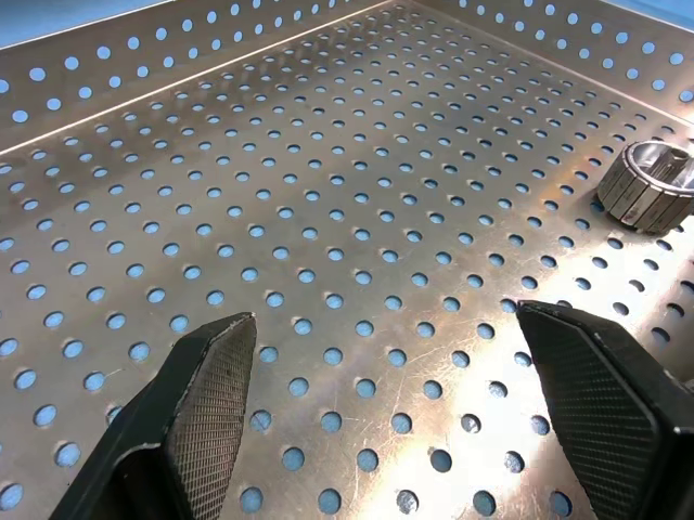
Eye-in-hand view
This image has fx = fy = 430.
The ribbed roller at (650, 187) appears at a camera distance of 17.9 cm.
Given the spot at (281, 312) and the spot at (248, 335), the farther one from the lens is the spot at (281, 312).
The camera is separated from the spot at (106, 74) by 21.0 cm.
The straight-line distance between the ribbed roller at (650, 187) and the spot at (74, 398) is 23.2 cm.
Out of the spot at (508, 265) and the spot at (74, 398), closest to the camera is the spot at (74, 398).
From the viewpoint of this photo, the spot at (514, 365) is 14.9 cm away.
